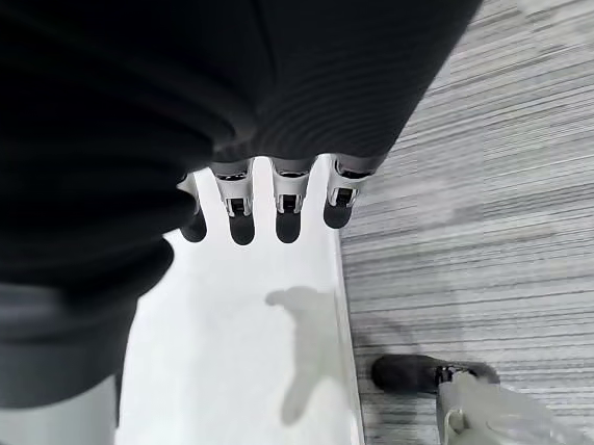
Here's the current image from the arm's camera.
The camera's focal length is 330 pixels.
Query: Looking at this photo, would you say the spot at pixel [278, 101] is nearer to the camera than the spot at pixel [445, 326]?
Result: Yes.
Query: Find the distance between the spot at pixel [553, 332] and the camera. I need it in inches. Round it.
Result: 20 inches.
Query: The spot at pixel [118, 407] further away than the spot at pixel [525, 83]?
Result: No.
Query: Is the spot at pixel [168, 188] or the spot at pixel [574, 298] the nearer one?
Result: The spot at pixel [168, 188].
